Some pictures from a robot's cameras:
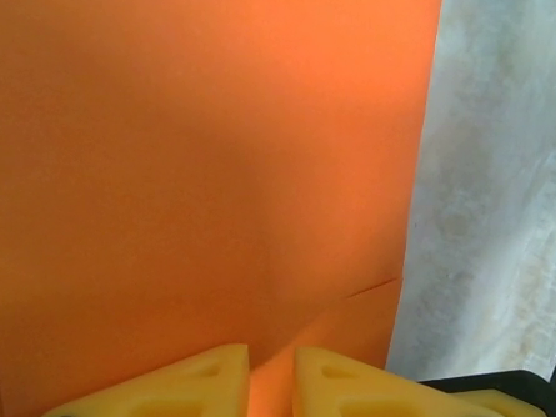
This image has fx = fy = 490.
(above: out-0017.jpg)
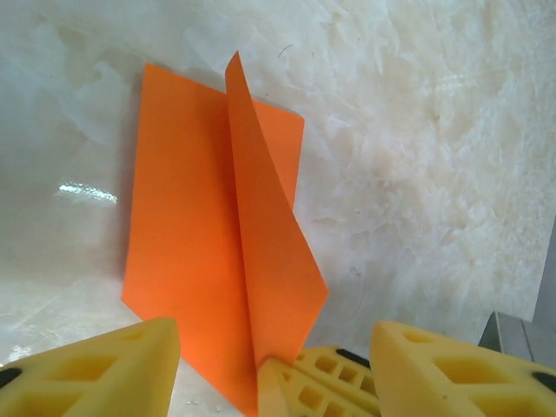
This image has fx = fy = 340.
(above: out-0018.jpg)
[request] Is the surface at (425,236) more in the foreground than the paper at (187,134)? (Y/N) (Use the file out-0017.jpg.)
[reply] N
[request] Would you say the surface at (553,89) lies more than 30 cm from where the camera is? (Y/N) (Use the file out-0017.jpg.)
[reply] N
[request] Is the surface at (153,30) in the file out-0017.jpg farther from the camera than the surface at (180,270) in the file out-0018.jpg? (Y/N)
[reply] N
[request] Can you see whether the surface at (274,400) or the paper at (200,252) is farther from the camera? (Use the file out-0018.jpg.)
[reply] the paper at (200,252)
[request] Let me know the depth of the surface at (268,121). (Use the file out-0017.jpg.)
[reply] 8.4 cm
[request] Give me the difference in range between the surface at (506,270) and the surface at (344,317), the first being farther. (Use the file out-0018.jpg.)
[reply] 17.6 cm
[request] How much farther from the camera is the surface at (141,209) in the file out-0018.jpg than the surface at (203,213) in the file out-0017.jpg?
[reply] 7.3 cm
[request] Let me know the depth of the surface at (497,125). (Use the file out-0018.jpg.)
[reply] 36.5 cm
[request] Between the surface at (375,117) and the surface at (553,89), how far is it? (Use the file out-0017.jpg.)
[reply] 12.1 cm
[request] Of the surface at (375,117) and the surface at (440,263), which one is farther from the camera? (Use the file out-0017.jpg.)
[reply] the surface at (440,263)
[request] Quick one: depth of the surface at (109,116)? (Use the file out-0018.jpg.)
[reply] 14.1 cm
